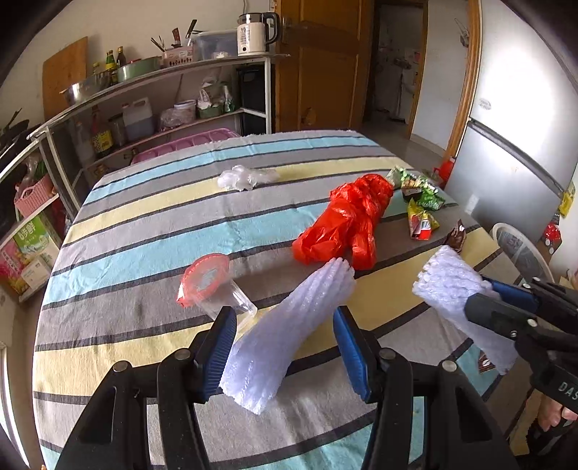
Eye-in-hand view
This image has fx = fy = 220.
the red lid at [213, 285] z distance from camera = 5.1 inches
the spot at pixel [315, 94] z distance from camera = 43.8 inches
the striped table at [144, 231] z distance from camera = 8.3 inches
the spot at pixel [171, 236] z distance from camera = 8.1 inches
